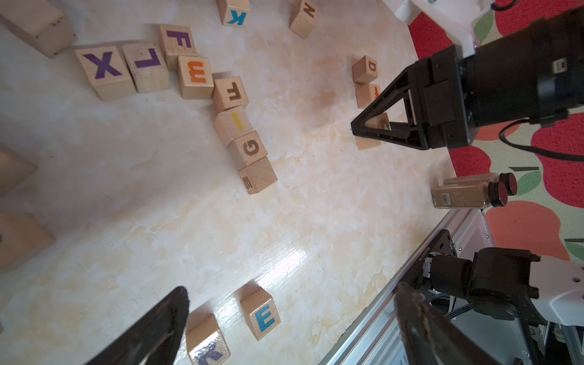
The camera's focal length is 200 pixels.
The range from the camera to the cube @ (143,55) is nineteen centimetres.
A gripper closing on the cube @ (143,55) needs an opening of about three centimetres.
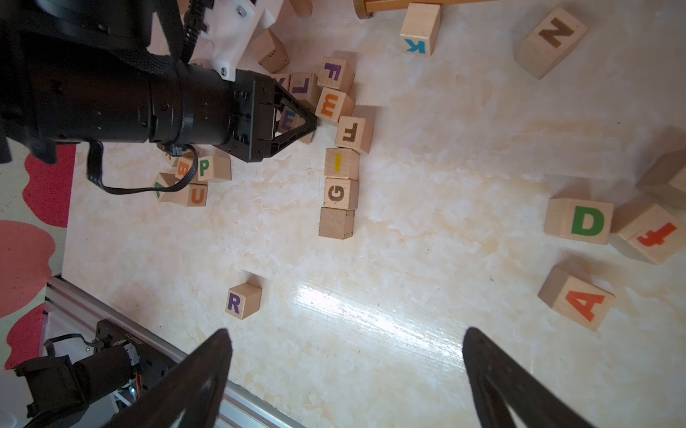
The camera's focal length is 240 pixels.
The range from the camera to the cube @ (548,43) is nineteen centimetres.
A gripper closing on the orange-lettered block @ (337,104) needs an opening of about four centimetres.
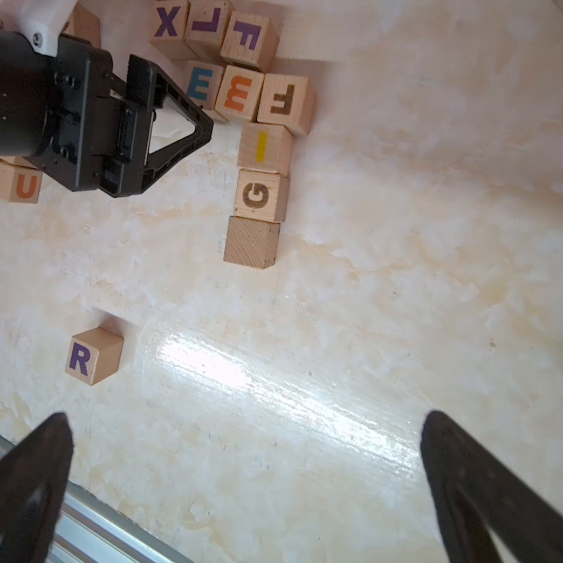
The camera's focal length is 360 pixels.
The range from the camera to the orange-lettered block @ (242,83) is twenty-four centimetres.
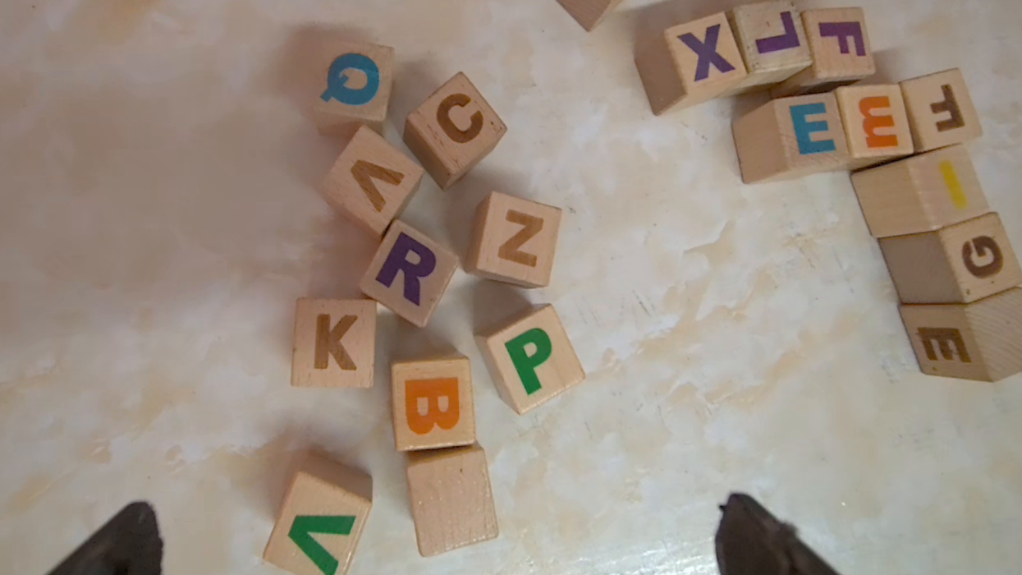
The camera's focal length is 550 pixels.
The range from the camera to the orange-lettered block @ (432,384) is twenty centimetres.
